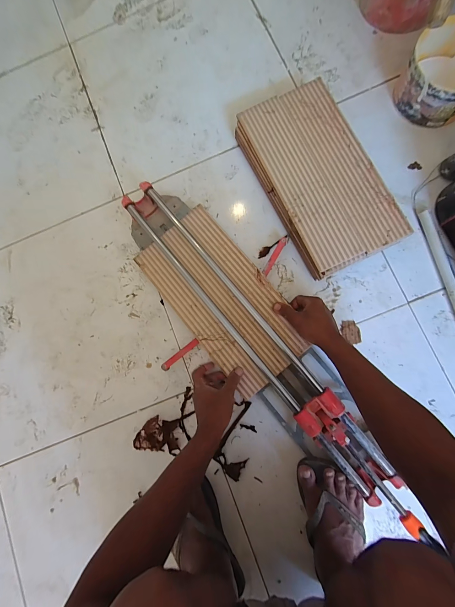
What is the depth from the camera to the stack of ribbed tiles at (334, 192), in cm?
58.0
